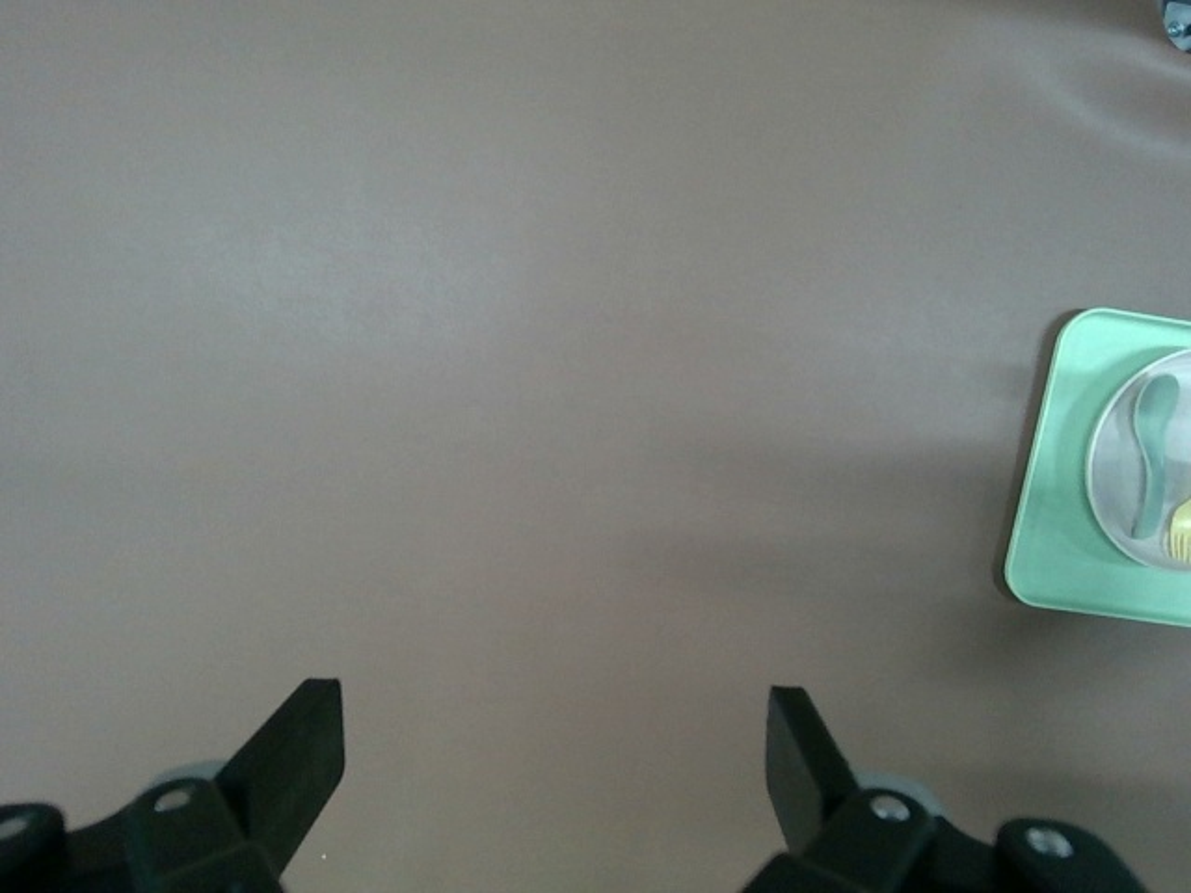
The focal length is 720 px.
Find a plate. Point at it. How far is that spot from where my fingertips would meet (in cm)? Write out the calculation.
Where the fingertips would meet: at (556, 727), depth ≈ 16.4 cm
Plate: at (1113, 475), depth ≈ 62.1 cm
Forward = object depth - fingertip depth = 62.1 - 16.4 = 45.7 cm
Right of the fingertips ≈ 45.6 cm
Down from the fingertips ≈ -4.4 cm
Straight-line distance = sqrt(forward^2 + right^2 + down^2) = sqrt(45.7^2 + 45.6^2 + (-4.4)^2) = 64.7 cm
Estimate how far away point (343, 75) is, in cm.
57.2
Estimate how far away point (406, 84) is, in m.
0.57
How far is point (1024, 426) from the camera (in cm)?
63.0
